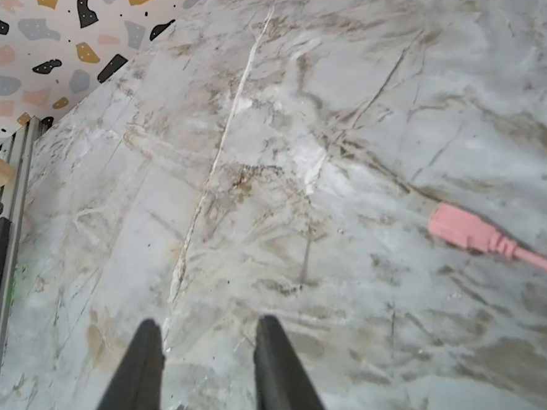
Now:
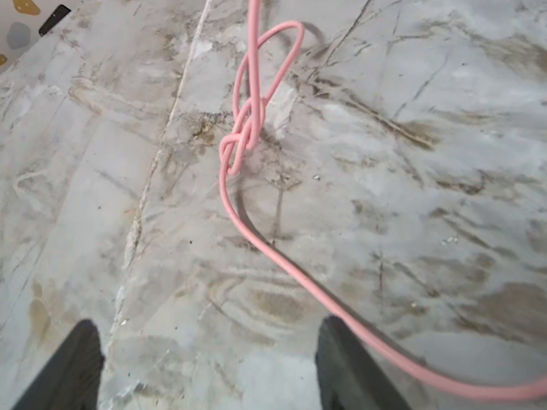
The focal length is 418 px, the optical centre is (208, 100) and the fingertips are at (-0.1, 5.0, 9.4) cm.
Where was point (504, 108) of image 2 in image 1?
[508, 179]
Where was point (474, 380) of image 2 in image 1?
out of view
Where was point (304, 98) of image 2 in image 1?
[332, 158]
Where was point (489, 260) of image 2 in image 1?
[488, 315]
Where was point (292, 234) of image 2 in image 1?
[317, 281]
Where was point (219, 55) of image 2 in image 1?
[258, 113]
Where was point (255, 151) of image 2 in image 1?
[287, 204]
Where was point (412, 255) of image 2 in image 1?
[421, 307]
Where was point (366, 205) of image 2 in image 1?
[382, 259]
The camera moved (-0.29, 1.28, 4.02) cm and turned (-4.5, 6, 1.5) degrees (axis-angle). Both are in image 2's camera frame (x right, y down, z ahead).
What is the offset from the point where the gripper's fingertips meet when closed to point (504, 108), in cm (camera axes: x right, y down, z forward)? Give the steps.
Match in image 1: (508, 179)
Lens distortion: small
Corrected for the turn = (508, 179) rotated by (4.5, -6, -1.5) degrees = (445, 135)
Parallax in x = 445 - 504 = -59 px
Pixels from centre = 445 - 208 = 237 px
Depth = (focal length * move right - pixels from centre * move ahead) / parallax = (418 * (-0.29) - 237 * 4.02) / (-59) = (-121.22 - 952.74) / (-59) = -1073.96 / (-59) = 18.2 cm
Right of the camera = (x - centre x) * depth / focal length = (504 - 208) * 18.2 / 418 = 12.9 cm
Down from the camera = (y - centre y) * depth / focal length = (108 - 100) * 18.2 / 418 = 0.3 cm
Offset = (right, down, depth) - fingertips = (12.9, 0.3, 18.2) - (-0.1, 5.0, 9.4) = (13.0, -4.7, 8.8) cm
Between the fingers? no
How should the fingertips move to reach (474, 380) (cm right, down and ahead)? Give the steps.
Match in image 1: out of view, so can't triangulate
Estimated depth ≈ 13.9 cm
Right of the camera ≈ 8.9 cm
Down from the camera ≈ 8.7 cm
Offset = (right, down, depth) - fingertips = (8.9, 8.7, 13.9) - (-0.1, 5.0, 9.4) = (9.0, 3.7, 4.5) cm
Between the fingers? no
